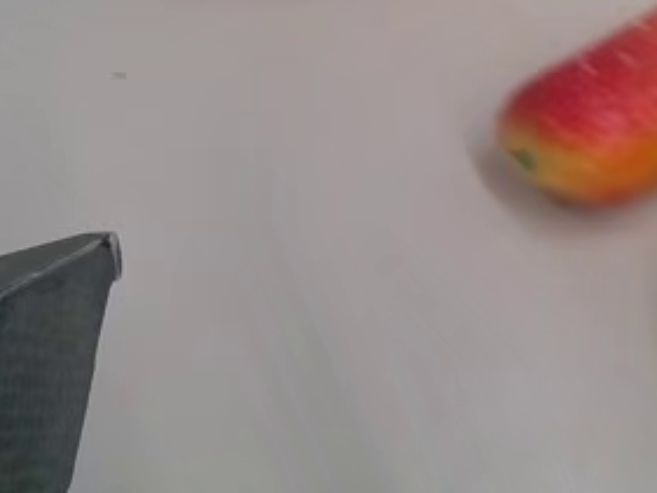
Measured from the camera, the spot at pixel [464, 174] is 27 centimetres away.
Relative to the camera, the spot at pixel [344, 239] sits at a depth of 26 centimetres.
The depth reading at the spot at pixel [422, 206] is 26 centimetres.
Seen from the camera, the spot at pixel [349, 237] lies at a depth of 26 centimetres.
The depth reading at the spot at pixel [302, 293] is 25 centimetres.
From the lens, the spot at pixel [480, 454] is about 22 centimetres away.
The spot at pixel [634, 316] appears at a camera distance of 24 centimetres.
